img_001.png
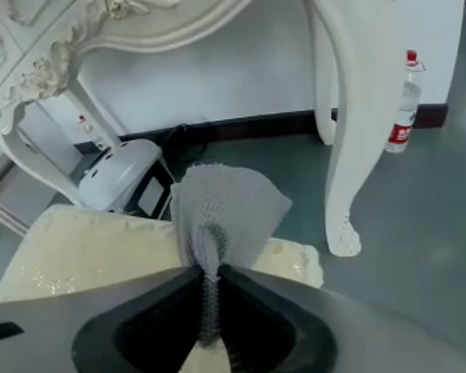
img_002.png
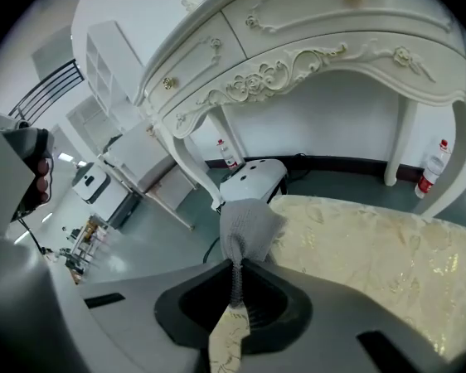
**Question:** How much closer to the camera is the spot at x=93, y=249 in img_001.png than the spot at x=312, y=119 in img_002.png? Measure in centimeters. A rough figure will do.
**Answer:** 35 cm

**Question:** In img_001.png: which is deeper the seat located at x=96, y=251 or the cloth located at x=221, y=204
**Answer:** The seat

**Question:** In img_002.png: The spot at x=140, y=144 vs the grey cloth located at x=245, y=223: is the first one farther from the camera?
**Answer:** Yes

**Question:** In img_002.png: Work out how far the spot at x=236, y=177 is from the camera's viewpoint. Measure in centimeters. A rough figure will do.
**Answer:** 56 cm

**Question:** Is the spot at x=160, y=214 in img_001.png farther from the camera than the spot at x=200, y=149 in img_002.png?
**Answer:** No

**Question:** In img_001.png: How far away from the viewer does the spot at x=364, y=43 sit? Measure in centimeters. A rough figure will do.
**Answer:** 13 cm

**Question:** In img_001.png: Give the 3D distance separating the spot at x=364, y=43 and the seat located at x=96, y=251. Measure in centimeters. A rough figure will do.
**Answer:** 29 cm

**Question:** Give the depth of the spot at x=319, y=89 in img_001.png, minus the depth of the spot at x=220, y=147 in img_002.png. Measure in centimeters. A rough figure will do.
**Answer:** -38 cm

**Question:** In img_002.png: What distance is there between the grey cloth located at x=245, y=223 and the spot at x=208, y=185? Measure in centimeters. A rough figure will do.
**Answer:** 58 cm

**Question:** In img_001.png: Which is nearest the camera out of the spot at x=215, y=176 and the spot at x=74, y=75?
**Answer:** The spot at x=215, y=176

